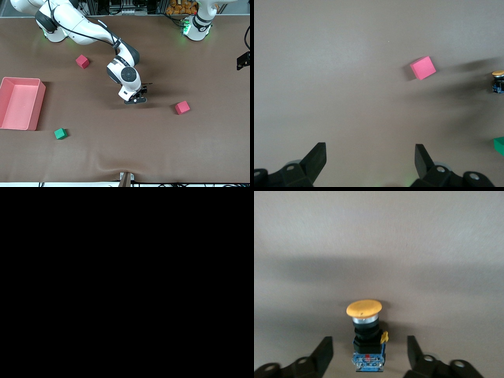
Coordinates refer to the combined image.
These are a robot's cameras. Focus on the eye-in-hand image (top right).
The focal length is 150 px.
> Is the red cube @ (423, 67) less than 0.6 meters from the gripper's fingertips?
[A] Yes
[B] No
A
